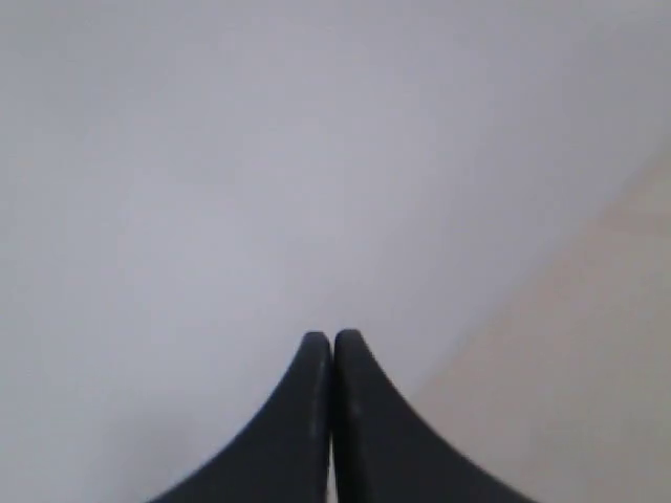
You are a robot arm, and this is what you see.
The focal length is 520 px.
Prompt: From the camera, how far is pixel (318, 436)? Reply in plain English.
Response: Pixel (318, 436) is at a depth of 76 millimeters.

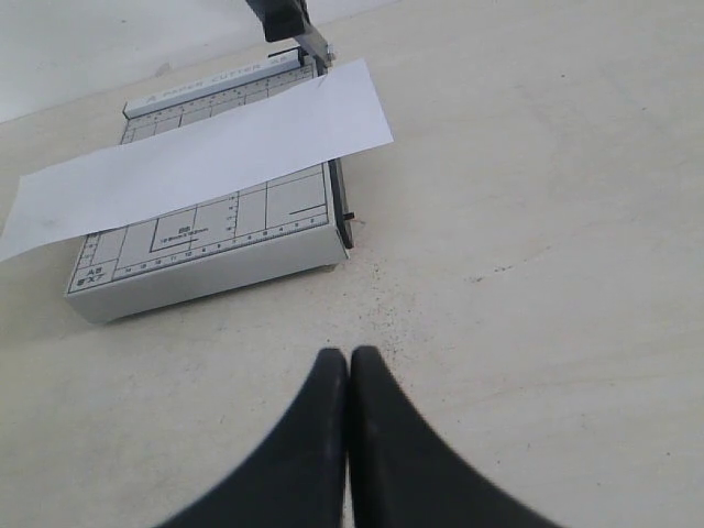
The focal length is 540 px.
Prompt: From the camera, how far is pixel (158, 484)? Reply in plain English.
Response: Pixel (158, 484) is at a depth of 280 millimeters.

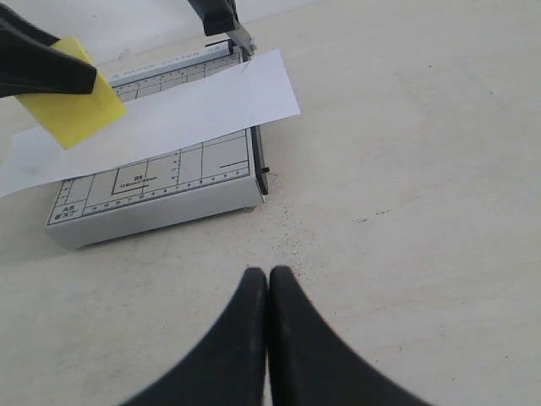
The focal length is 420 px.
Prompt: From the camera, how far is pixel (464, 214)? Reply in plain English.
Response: Pixel (464, 214) is at a depth of 296 millimeters.

